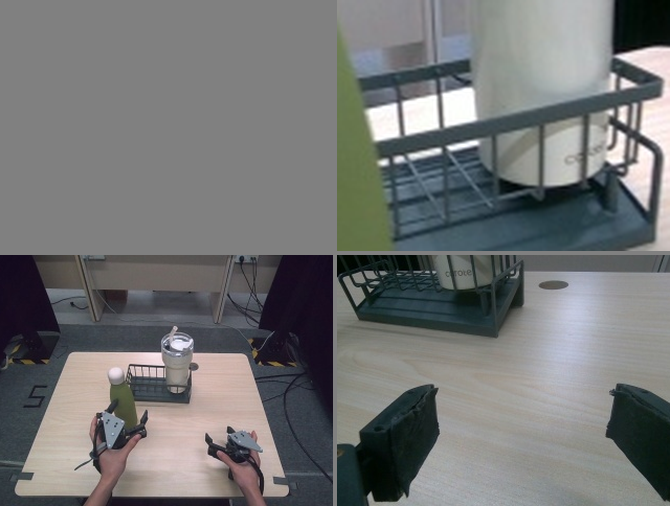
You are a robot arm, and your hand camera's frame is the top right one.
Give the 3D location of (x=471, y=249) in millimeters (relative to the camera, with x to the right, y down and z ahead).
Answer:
(-21, 72, 332)

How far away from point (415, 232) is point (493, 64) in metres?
0.115

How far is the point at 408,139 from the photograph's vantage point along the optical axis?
0.256m

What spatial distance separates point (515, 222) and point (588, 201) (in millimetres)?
51

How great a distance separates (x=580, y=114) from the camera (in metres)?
0.298

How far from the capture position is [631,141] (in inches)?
13.72

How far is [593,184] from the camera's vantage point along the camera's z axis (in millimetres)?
370

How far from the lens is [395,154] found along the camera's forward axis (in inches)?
10.04

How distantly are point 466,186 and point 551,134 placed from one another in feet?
0.263

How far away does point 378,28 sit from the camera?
64.91 inches

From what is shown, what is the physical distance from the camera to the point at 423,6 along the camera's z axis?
1.694m

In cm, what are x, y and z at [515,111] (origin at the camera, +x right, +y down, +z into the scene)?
(0.6, -0.8, 30.2)

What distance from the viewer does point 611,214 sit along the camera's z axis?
363 millimetres

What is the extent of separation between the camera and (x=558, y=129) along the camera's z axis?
303mm

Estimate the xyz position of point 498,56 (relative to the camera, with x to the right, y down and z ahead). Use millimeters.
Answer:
(-3, -37, 291)
